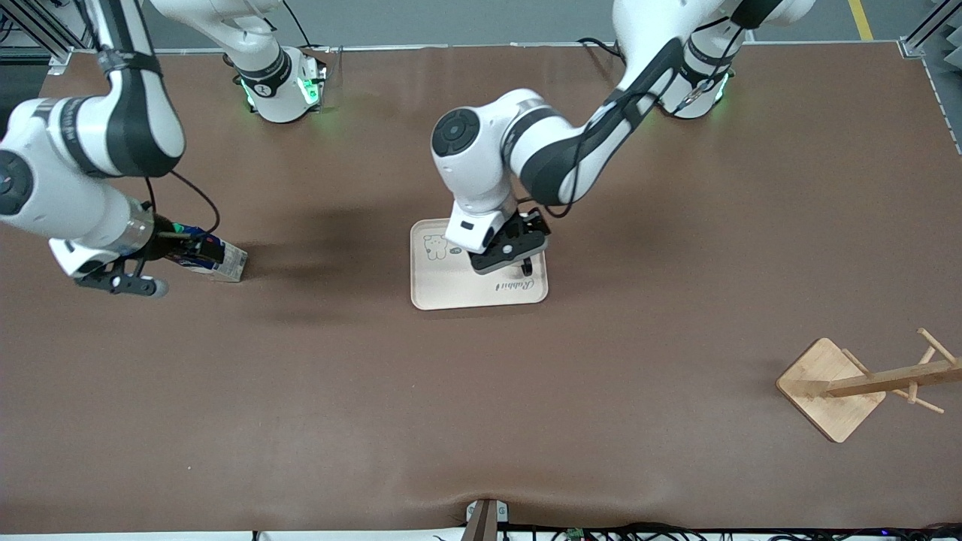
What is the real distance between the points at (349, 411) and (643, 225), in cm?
77.8
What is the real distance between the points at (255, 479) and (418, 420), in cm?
33.8
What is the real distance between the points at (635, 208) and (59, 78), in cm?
157.0
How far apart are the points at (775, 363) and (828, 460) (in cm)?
20.3
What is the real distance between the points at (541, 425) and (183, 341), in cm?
79.9
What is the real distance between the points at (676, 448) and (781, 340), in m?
0.34
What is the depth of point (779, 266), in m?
1.12
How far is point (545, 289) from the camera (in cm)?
110.6
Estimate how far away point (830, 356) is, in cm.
103.5
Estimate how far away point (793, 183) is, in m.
1.20
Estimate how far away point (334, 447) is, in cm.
100.5
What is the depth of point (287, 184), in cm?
122.6
